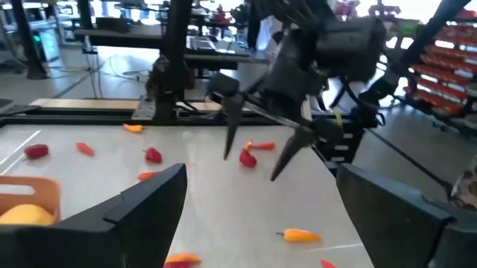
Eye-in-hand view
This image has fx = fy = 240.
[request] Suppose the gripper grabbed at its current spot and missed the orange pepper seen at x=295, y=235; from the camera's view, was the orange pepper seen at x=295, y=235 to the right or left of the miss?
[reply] right
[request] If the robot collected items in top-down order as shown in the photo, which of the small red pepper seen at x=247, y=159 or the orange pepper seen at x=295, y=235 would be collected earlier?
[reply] the small red pepper
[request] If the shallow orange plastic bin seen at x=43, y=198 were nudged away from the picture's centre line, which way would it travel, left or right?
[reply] left
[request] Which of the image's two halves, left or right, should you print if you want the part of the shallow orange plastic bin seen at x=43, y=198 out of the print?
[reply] right
